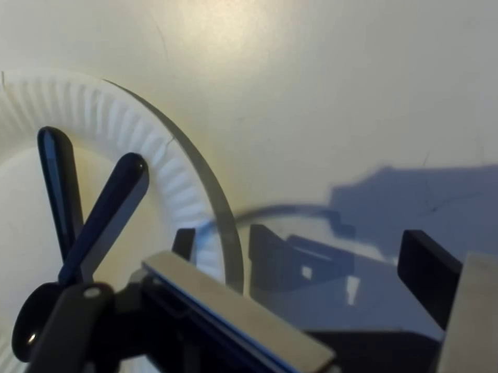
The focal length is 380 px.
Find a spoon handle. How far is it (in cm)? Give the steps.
Location: (127, 183)
Edge pixels: (90, 214), (121, 231)
Span in pixels = sqrt((121 - 90)**2 + (231 - 214)**2) = 35 px
Physical span ~ 2.1 cm
Depth = focal length * physical span / span in pixels = 380 * 2.1 / 35 = 22.8 cm
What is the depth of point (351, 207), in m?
0.20
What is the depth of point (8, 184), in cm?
24.8
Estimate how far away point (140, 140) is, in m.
0.21
